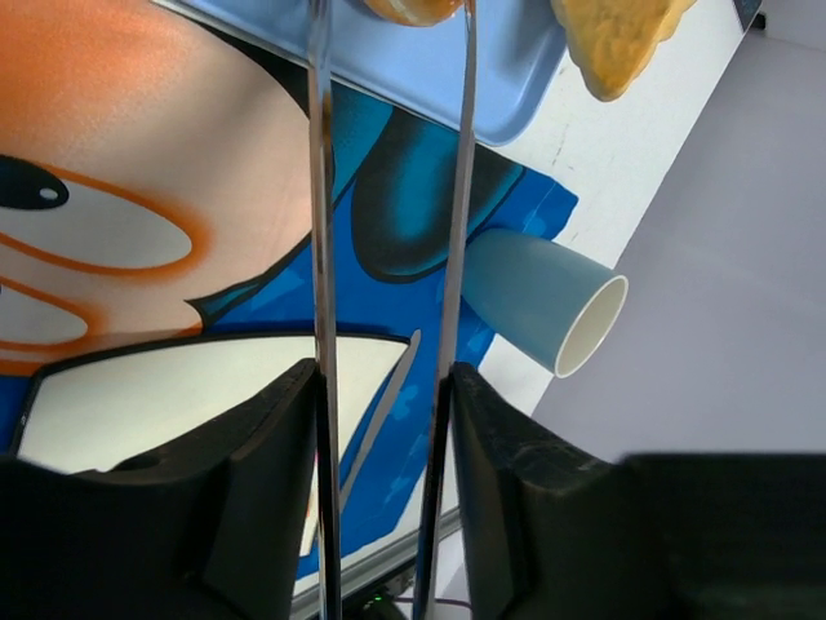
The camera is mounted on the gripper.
Q: How far left/right must the TCP travel to sit in line with the blue tray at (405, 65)?
A: right by 5 mm
Q: Is 170 mm more than the distance from the fingertips to the bread at (614, 35)? Answer yes or no.
A: no
Q: How much approach distance remains between the fingertips and the blue tray?
A: 173 mm
